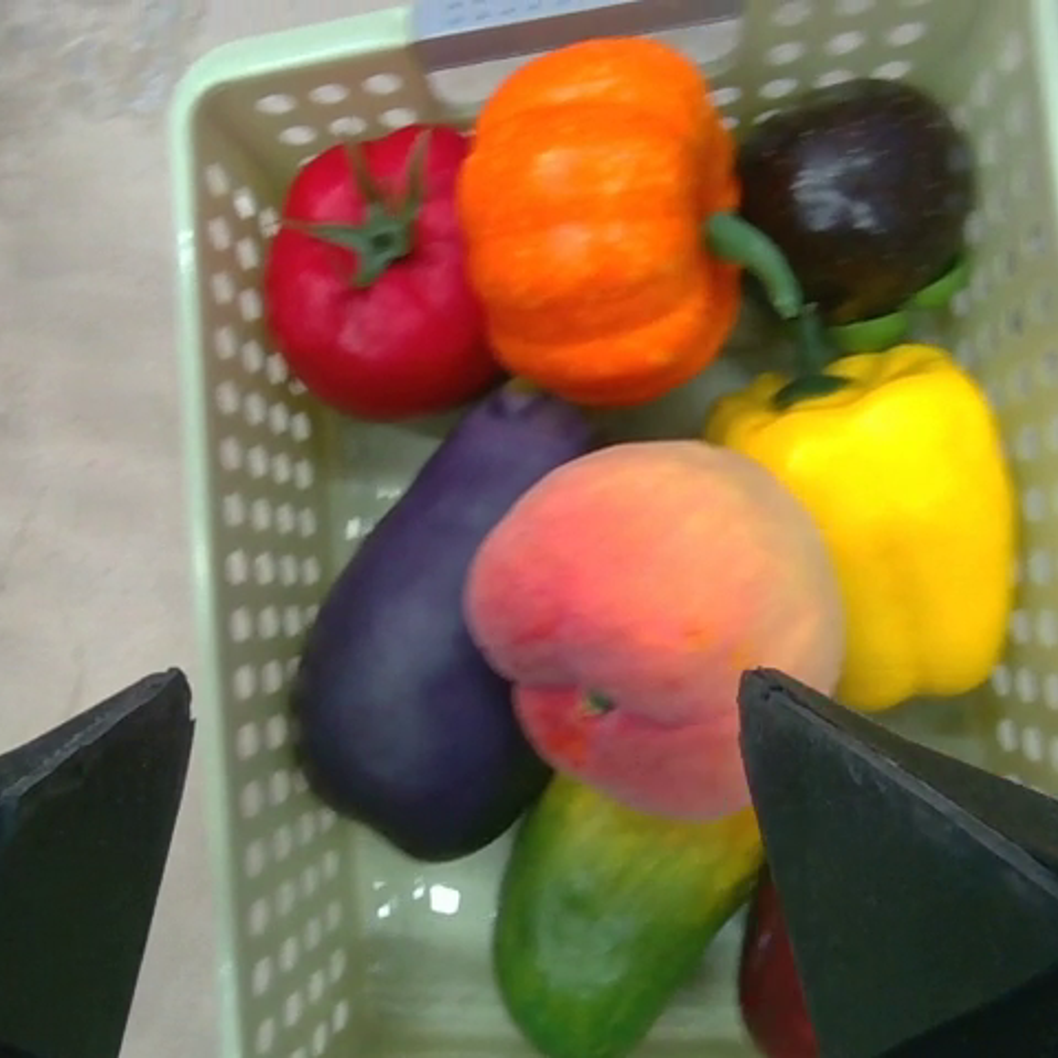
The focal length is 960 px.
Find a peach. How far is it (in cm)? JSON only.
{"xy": [649, 585], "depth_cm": 17.7}
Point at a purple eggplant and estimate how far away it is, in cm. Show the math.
Position in the image: (422, 761)
Edges: (405, 854), (461, 419)
Apparent size = √((461 − 405)² + (854 − 419)²) = 439 px
Actual size ≈ 11.5 cm
Distance = focal length × actual size ÷ apparent size = 960 × 11.5 ÷ 439 = 25.1 cm
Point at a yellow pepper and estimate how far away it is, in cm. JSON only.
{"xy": [876, 439], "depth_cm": 21.8}
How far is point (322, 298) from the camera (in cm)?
24.7
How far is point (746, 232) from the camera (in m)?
0.213
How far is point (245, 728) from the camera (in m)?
0.242
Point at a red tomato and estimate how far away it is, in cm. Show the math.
Position in the image: (378, 318)
Edges: (357, 144), (394, 419)
Apparent size = √((394 − 357)² + (419 − 144)²) = 277 px
Actual size ≈ 7.3 cm
Distance = focal length × actual size ÷ apparent size = 960 × 7.3 ÷ 277 = 25.3 cm
